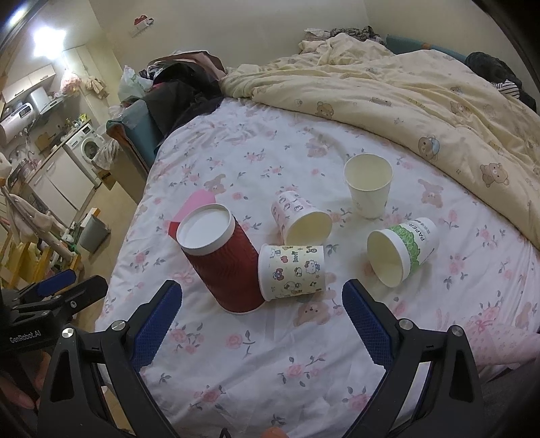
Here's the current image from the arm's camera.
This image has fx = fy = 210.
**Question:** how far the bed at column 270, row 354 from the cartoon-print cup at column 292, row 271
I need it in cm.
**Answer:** 10.2 centimeters

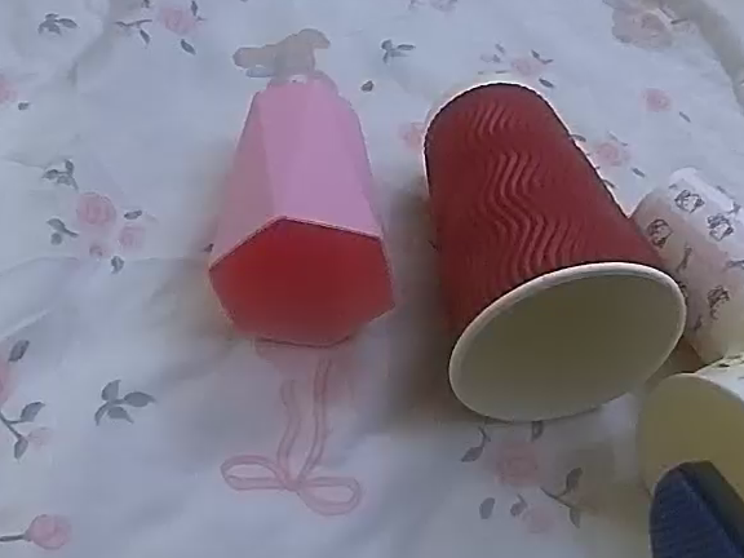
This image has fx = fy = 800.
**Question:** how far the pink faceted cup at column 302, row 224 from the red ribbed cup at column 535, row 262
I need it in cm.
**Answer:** 7.6 centimeters

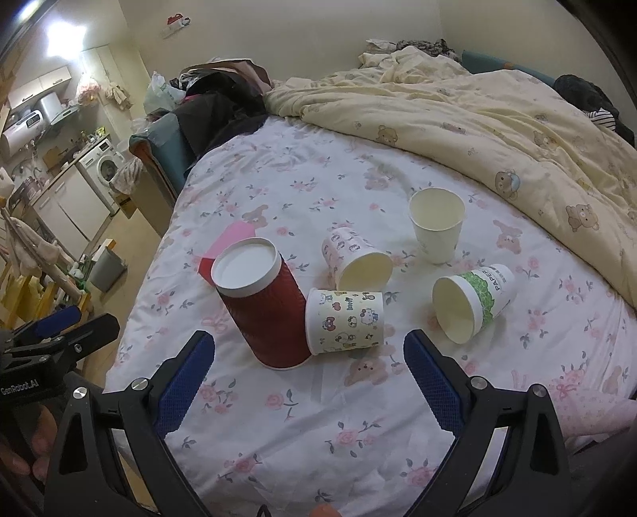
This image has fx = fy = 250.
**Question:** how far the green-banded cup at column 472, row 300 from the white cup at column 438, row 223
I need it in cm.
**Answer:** 12.7 centimeters

